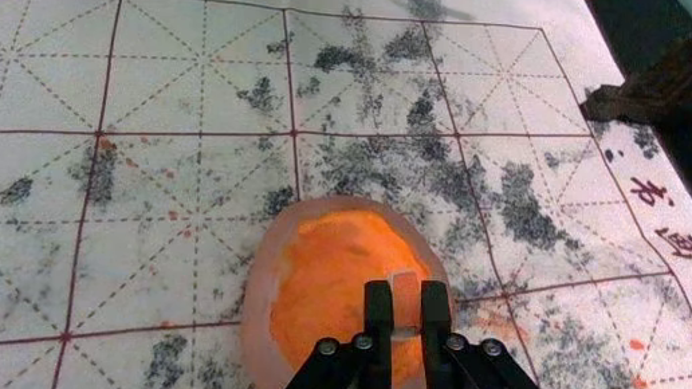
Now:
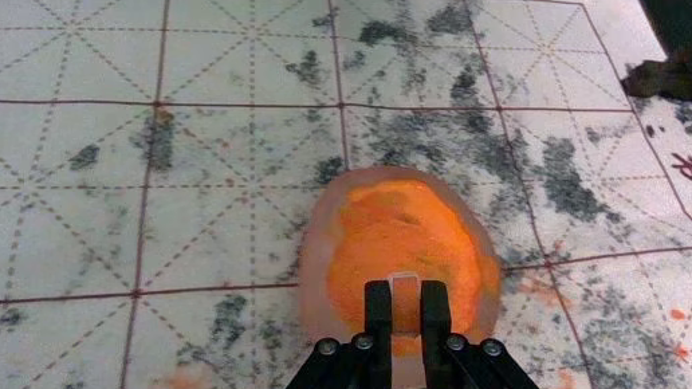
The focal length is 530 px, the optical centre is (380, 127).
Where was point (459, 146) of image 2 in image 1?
[415, 174]
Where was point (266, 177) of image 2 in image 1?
[212, 209]
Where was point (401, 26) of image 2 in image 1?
[358, 51]
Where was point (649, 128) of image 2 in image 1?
[608, 152]
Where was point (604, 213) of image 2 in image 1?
[562, 241]
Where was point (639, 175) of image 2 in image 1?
[597, 200]
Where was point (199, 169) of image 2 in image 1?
[140, 202]
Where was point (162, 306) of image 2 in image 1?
[94, 350]
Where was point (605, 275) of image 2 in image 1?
[563, 305]
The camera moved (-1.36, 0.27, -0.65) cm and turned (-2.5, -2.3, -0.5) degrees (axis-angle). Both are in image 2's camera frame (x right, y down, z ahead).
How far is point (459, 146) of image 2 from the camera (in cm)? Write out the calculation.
In image 1: (415, 174)
Lens distortion: small
With the camera's turn undone = (415, 174) rotated by (2.5, 2.3, 0.5) degrees = (436, 151)
Parallax in x = 436 - 459 = -23 px
Pixels from centre = 436 - 380 = 56 px
Depth = (focal length * move right - pixels from centre * move ahead) / parallax = (530 * (-1.36) - 56 * (-0.65)) / (-23) = (-720.8 - (-36.4)) / (-23) = -684.4 / (-23) = 29.8 cm
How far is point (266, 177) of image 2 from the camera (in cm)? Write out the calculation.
In image 1: (212, 209)
Lens distortion: small
With the camera's turn undone = (212, 209) rotated by (2.5, 2.3, 0.5) degrees = (235, 183)
Parallax in x = 235 - 266 = -31 px
Pixels from centre = 235 - 380 = -145 px
Depth = (focal length * move right - pixels from centre * move ahead) / parallax = (530 * (-1.36) - (-145) * (-0.65)) / (-31) = (-720.8 - 94.25) / (-31) = -815.05 / (-31) = 26.3 cm
